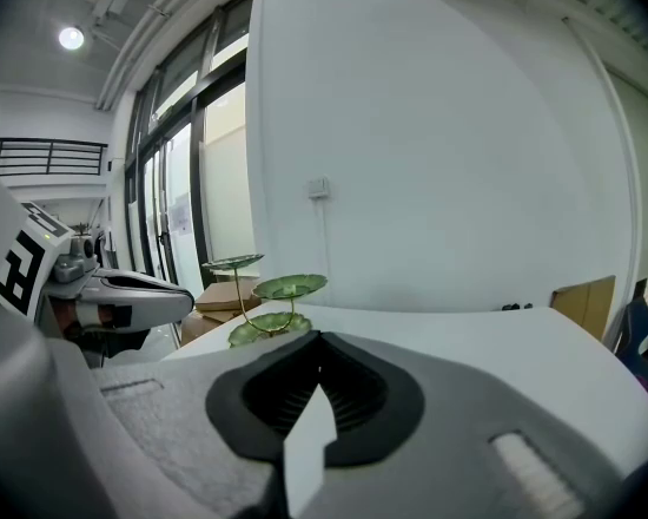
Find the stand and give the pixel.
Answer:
(288, 287)

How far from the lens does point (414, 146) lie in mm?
567

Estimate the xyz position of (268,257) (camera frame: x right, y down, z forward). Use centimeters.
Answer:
(-27.6, -0.7, 85.4)

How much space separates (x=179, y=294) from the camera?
143 mm

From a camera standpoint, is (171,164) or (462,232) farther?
(171,164)

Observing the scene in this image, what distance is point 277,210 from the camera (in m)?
0.805

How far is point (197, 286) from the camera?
1.625 meters

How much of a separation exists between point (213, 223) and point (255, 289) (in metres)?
1.306

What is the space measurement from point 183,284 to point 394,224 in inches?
88.57

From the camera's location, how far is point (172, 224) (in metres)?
1.620

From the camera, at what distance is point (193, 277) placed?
161.9cm

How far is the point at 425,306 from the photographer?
0.675m

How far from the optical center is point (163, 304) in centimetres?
12.1

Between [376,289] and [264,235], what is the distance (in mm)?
573

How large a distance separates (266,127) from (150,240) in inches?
97.74

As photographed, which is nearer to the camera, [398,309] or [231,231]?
[398,309]

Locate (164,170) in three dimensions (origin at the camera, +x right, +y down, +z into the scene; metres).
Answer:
(-1.937, -1.046, 1.539)

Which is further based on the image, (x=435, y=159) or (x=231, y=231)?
(x=231, y=231)
